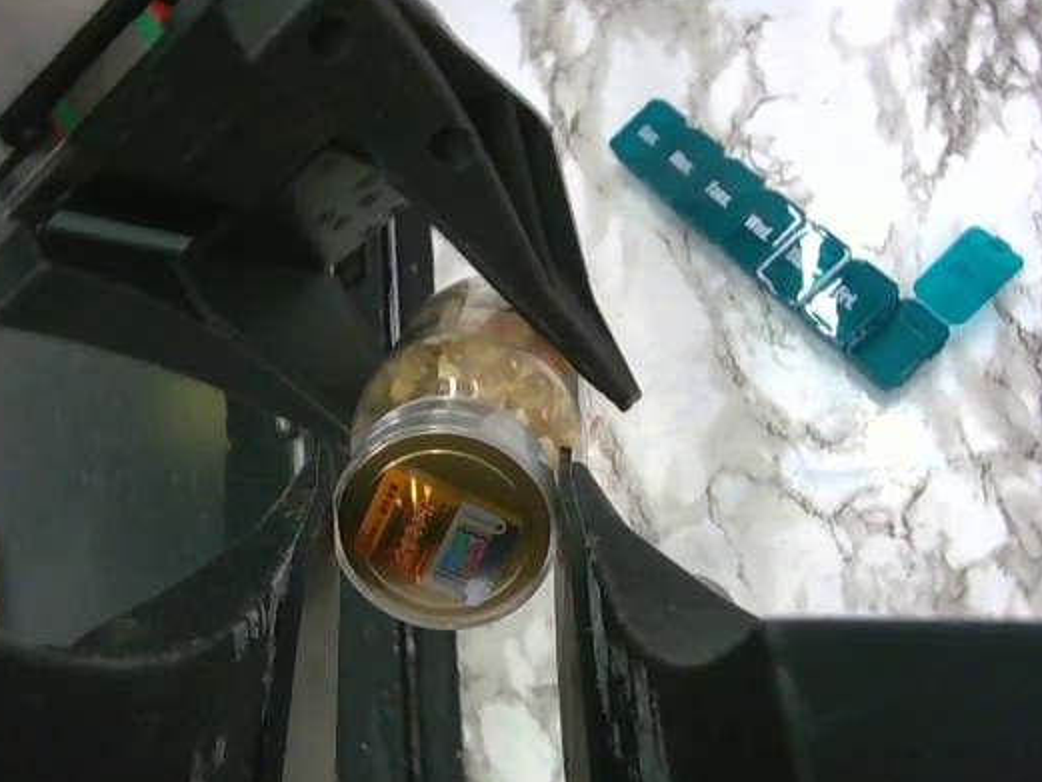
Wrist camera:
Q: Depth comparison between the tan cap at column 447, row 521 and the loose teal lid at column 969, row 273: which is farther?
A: The loose teal lid is further away.
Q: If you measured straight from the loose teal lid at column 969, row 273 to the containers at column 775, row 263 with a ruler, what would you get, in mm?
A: ~85mm
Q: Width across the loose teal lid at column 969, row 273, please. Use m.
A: 0.029m
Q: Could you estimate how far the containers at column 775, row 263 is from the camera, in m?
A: 0.392m or so.
